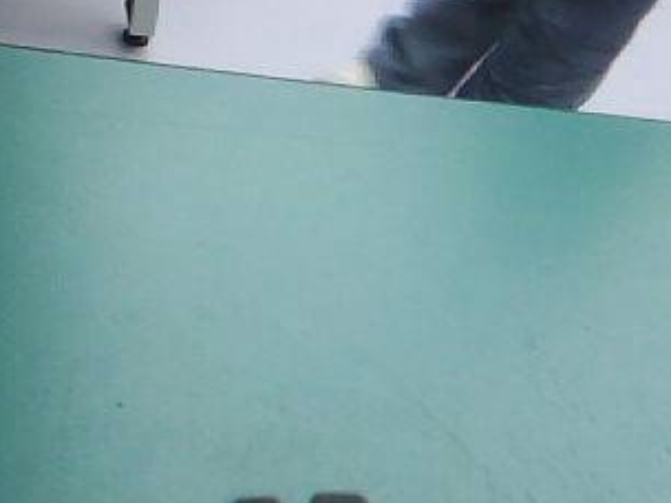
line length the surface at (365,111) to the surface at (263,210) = 4.5 inches
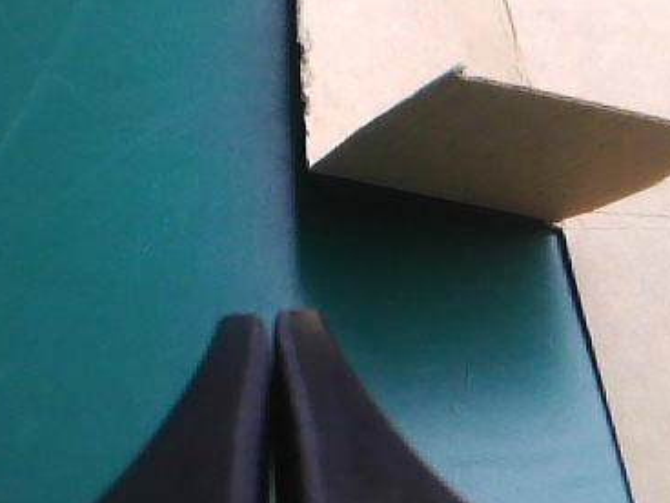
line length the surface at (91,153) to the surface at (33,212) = 1.2 inches
